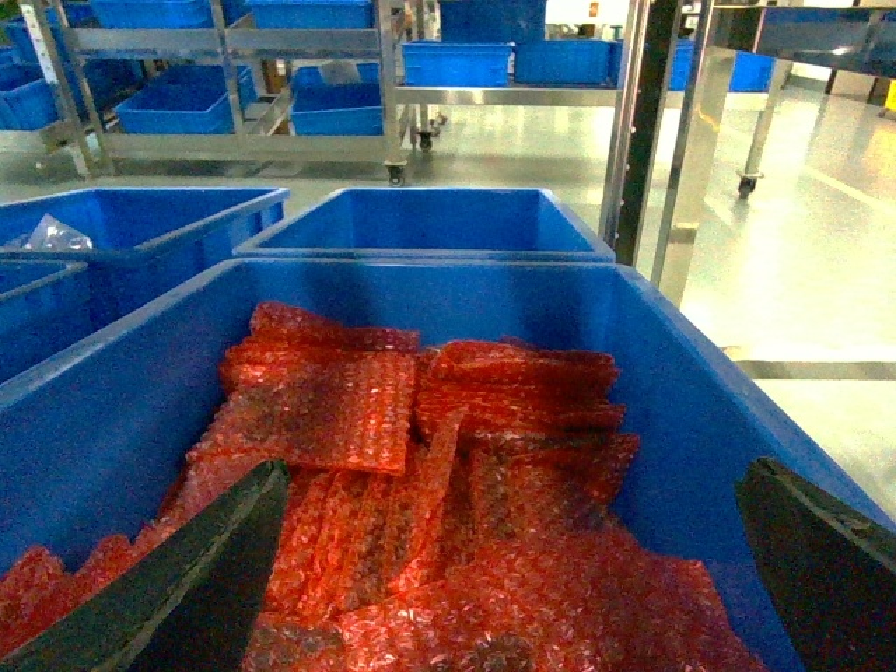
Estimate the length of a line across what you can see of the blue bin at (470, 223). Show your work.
Actual span ~ 34.6 cm
Edge pixels: (285, 221), (587, 225)
Apparent span = sqrt((587 - 285)**2 + (225 - 221)**2) = 302 px
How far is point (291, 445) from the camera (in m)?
0.344
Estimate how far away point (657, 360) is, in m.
0.351
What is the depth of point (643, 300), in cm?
39.5
